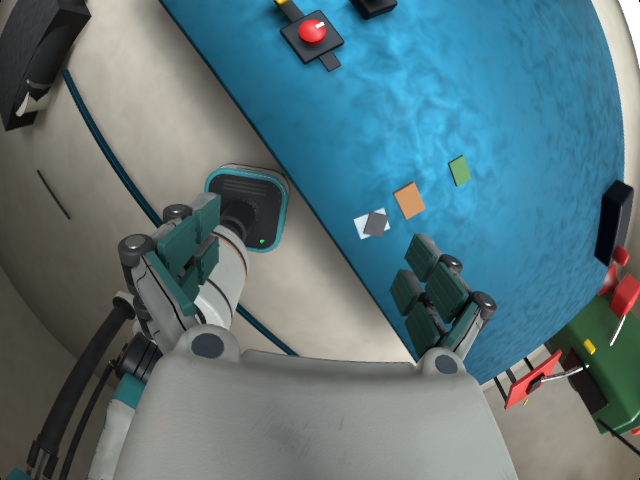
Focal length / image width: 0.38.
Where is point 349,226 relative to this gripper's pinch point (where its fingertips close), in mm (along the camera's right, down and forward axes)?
(76, -38, 439)

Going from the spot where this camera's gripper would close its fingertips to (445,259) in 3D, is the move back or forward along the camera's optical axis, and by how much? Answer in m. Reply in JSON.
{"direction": "back", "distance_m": 0.031}

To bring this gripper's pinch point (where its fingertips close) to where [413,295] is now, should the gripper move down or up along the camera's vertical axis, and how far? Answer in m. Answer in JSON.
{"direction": "down", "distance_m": 0.029}

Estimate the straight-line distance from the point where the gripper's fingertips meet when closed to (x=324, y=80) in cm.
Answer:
43.8

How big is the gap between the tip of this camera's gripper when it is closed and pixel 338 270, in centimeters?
155.7

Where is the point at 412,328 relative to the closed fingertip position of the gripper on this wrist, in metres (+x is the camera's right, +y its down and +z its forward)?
(0.058, 0.047, -0.022)

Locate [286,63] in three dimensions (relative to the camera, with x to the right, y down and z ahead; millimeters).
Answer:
(-70, -368, 404)

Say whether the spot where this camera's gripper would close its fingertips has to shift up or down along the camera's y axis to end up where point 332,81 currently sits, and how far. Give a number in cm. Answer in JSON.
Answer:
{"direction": "up", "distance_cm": 33.7}

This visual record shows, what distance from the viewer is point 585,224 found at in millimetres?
618

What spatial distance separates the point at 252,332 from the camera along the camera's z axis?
6.485ft

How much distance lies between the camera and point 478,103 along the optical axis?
1.442 feet

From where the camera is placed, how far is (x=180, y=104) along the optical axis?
110.2cm

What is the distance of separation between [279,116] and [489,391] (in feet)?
17.665

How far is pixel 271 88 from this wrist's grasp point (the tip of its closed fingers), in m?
0.439

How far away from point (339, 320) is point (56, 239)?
308.2 cm

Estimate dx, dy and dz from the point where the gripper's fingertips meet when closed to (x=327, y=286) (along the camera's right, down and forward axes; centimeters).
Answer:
(5.9, 33.8, 160.1)

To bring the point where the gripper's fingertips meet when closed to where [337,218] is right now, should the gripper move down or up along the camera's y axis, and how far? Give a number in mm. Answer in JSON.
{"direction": "up", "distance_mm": 57}

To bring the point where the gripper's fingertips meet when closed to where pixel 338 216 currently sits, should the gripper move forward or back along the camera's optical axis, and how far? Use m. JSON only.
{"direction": "forward", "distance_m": 0.426}

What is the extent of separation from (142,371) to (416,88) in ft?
2.708

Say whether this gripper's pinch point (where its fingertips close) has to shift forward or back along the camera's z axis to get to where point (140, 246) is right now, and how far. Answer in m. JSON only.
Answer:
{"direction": "back", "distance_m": 0.080}
